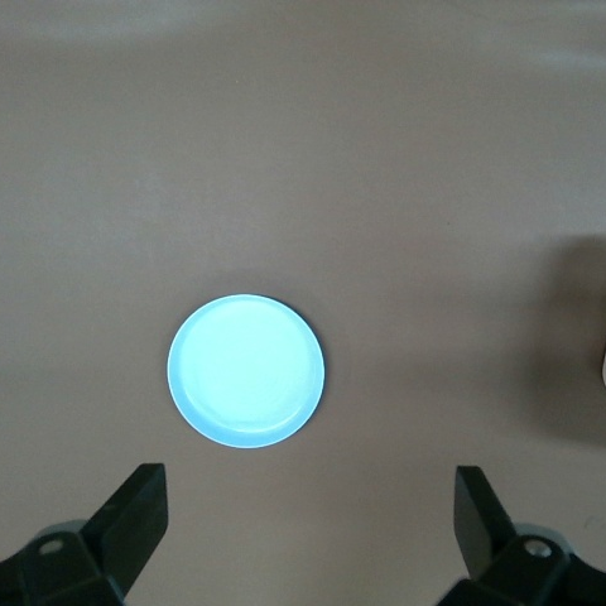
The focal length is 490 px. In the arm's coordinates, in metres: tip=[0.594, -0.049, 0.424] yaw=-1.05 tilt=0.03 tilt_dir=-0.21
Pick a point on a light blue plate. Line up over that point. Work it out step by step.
Light blue plate: pixel (245, 356)
Going straight down, the gripper lands at: (327, 335)
Offset right in the image ≈ -0.100 m
Offset up in the image ≈ -0.023 m
Image right, in the arm's axes = (cos(yaw), sin(yaw)) = (cos(-1.05), sin(-1.05)) = (0.498, -0.867)
Image up, in the arm's axes = (-sin(yaw), cos(yaw)) = (0.867, 0.498)
Move = offset right × image right + offset up × image up = -0.100 × (0.498, -0.867) + (-0.023) × (0.867, 0.498) = (-0.070, 0.075) m
Goal = tip + move = (0.594, -0.049) + (-0.070, 0.075) = (0.524, 0.026) m
Distance to move = √((-0.070)² + 0.075²) = 0.103 m
Lined up to begin with (within 0.02 m)? 0.103 ≥ 0.02, so no
